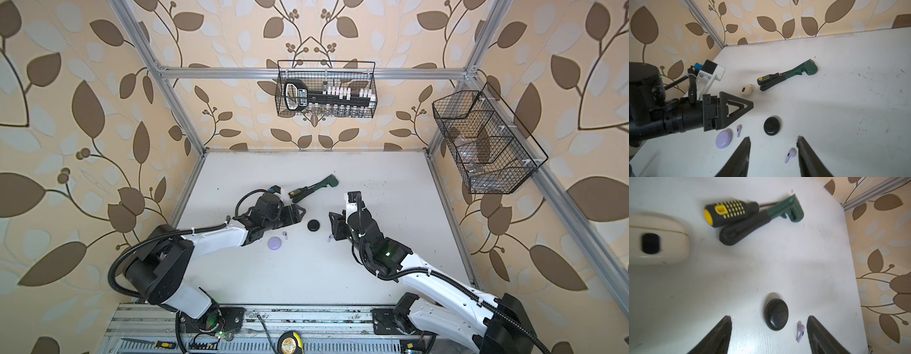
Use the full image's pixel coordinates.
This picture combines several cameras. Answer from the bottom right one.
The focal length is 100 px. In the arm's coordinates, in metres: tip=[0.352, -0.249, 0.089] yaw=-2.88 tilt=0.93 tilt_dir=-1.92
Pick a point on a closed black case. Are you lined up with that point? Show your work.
Closed black case: at (776, 314)
Spot straight below the gripper: (739, 311)
Offset right in the picture ~ 0.056 m
Offset up in the picture ~ -0.008 m
Picture right, in the arm's axes = (cos(yaw), sin(yaw)) = (cos(-2.88), sin(-2.88)) = (-0.966, -0.259)
Picture up, in the arm's axes = (-sin(yaw), cos(yaw)) = (0.259, -0.966)
Move = offset right * picture right + offset up * picture up = 0.056 * (-0.966, -0.259) + (-0.008) * (0.259, -0.966) = (-0.056, -0.007) m
New position = tip + move = (0.352, -0.249) + (-0.056, -0.007) = (0.296, -0.256) m
Distance to move = sqrt((-0.056)**2 + (-0.007)**2) = 0.056 m
Lined up (within 0.02 m)? 0.056 >= 0.02, so no
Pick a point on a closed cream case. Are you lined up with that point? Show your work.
Closed cream case: at (657, 238)
Spot straight below the gripper: (739, 311)
Offset right in the picture ~ -0.095 m
Offset up in the picture ~ 0.074 m
Picture right, in the arm's axes = (cos(yaw), sin(yaw)) = (cos(-2.88), sin(-2.88)) = (-0.966, -0.259)
Picture up, in the arm's axes = (-sin(yaw), cos(yaw)) = (0.259, -0.966)
Move = offset right * picture right + offset up * picture up = -0.095 * (-0.966, -0.259) + 0.074 * (0.259, -0.966) = (0.111, -0.047) m
New position = tip + move = (0.352, -0.249) + (0.111, -0.047) = (0.463, -0.296) m
Distance to move = sqrt(0.111**2 + (-0.047)**2) = 0.121 m
Lined up (within 0.02 m)? 0.121 >= 0.02, so no
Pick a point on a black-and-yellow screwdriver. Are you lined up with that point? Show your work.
Black-and-yellow screwdriver: at (729, 212)
Spot straight below the gripper: (739, 311)
Offset right in the picture ~ -0.035 m
Offset up in the picture ~ 0.126 m
Picture right, in the arm's axes = (cos(yaw), sin(yaw)) = (cos(-2.88), sin(-2.88)) = (-0.966, -0.259)
Picture up, in the arm's axes = (-sin(yaw), cos(yaw)) = (0.259, -0.966)
Move = offset right * picture right + offset up * picture up = -0.035 * (-0.966, -0.259) + 0.126 * (0.259, -0.966) = (0.066, -0.113) m
New position = tip + move = (0.352, -0.249) + (0.066, -0.113) = (0.418, -0.362) m
Distance to move = sqrt(0.066**2 + (-0.113)**2) = 0.131 m
Lined up (within 0.02 m)? 0.131 >= 0.02, so no
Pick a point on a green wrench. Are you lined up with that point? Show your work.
Green wrench: at (785, 209)
Spot straight below the gripper: (739, 311)
Offset right in the picture ~ 0.080 m
Offset up in the picture ~ 0.193 m
Picture right, in the arm's axes = (cos(yaw), sin(yaw)) = (cos(-2.88), sin(-2.88)) = (-0.966, -0.259)
Picture up, in the arm's axes = (-sin(yaw), cos(yaw)) = (0.259, -0.966)
Move = offset right * picture right + offset up * picture up = 0.080 * (-0.966, -0.259) + 0.193 * (0.259, -0.966) = (-0.027, -0.207) m
New position = tip + move = (0.352, -0.249) + (-0.027, -0.207) = (0.325, -0.456) m
Distance to move = sqrt((-0.027)**2 + (-0.207)**2) = 0.209 m
Lined up (within 0.02 m)? 0.209 >= 0.02, so no
